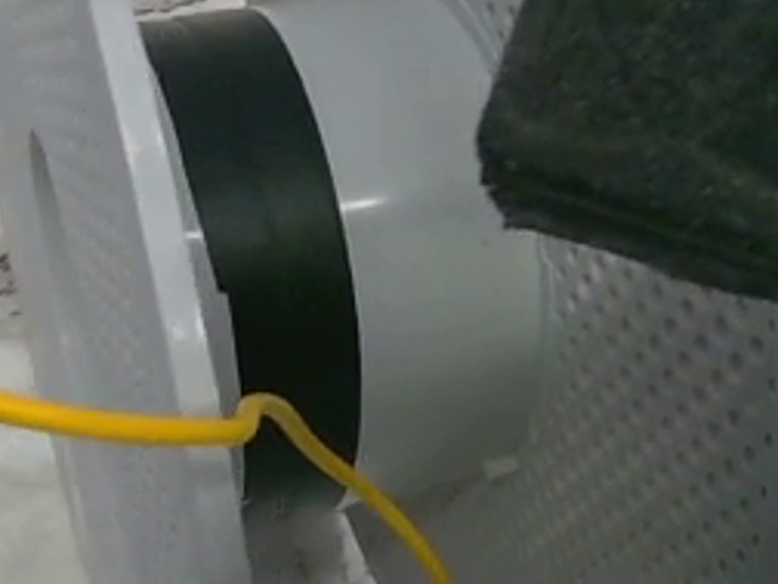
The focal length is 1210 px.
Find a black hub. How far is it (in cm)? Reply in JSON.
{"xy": [273, 180], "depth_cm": 15.9}
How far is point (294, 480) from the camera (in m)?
0.177
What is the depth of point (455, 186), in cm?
16.5
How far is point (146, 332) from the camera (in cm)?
10.4
